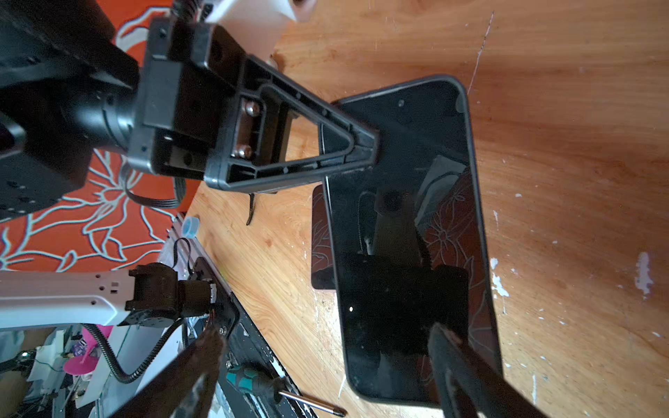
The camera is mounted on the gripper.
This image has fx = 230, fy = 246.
How far is the glossy black phone case at (398, 180) in front of your fingers, counting only the gripper's forward direction, in centimetres? No need to be exact.

5 cm.

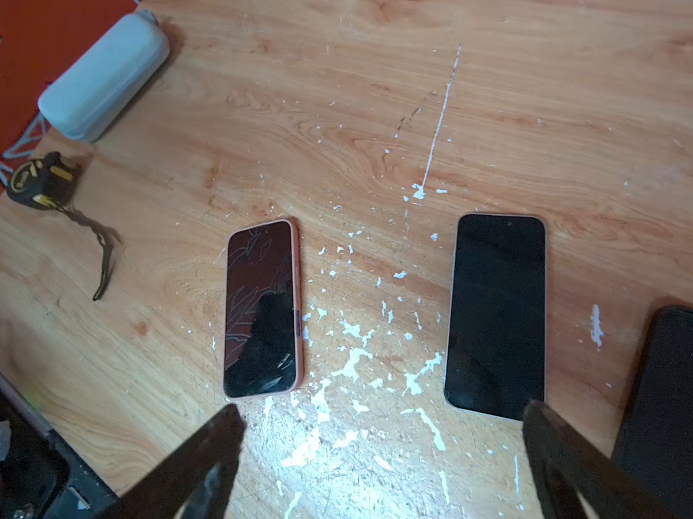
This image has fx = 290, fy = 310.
How far is the phone in front of your fingers, counting only the gripper's forward direction, in centimetres? No need to be exact.

12 cm.

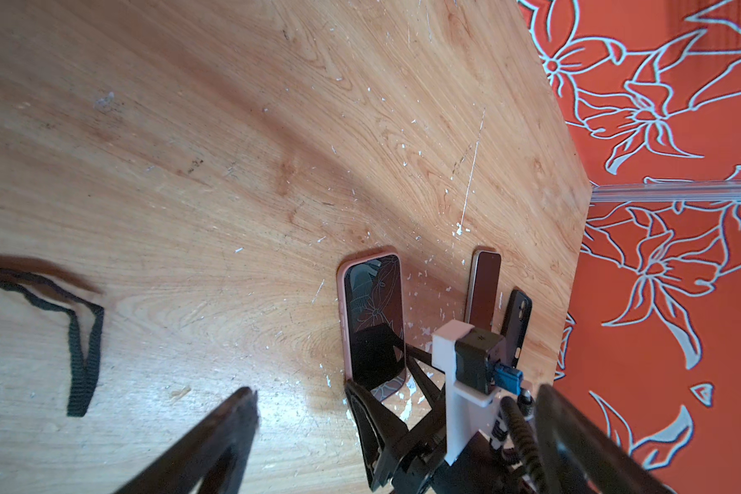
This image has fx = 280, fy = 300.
How far is the phone at (373, 319) in front of your fingers, counting only the gripper's forward direction, in centimetres? No need to be exact.

16 cm.

